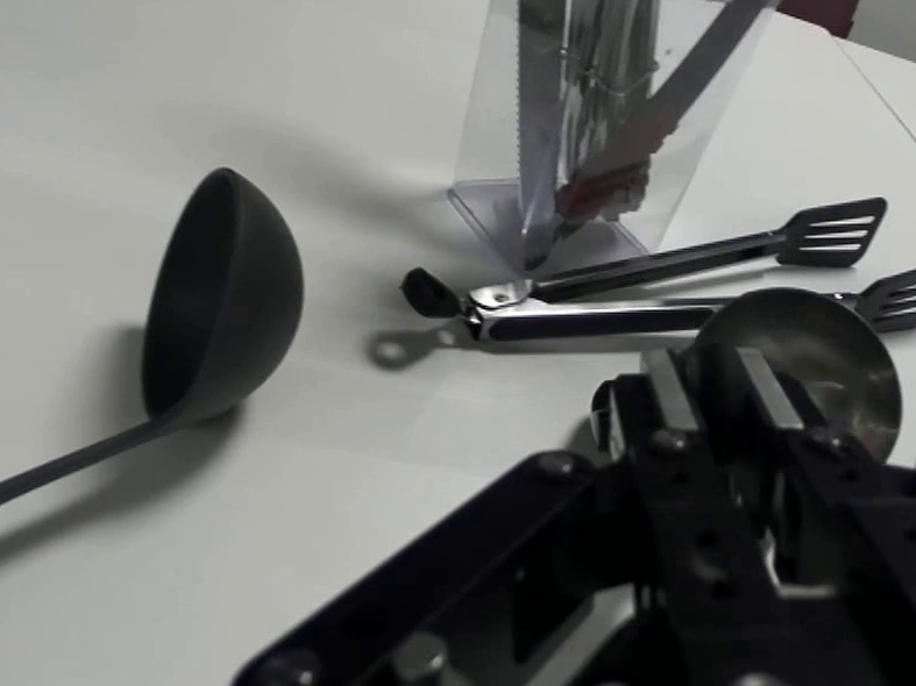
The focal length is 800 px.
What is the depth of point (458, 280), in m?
0.40
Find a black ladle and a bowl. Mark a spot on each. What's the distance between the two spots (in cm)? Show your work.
Black ladle: pixel (227, 293), depth ≈ 23.1 cm
Bowl: pixel (845, 362), depth ≈ 32.5 cm
Offset in the image plane ≈ 21.5 cm
Depth offset = 32.5 − 23.1 = 9.4 cm
Straight-line distance = √(offset in the image plane² + depth offset²) = √(21.5² + 9.4²) = 23.5 cm
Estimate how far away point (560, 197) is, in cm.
39.9
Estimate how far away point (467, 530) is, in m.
0.11
